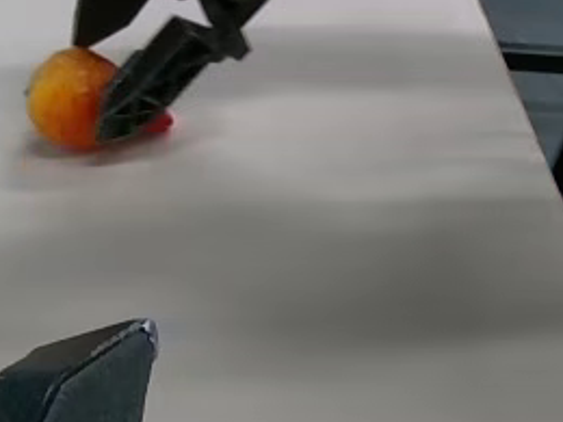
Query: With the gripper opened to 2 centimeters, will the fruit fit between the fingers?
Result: no
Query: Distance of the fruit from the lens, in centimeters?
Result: 40.7 centimeters
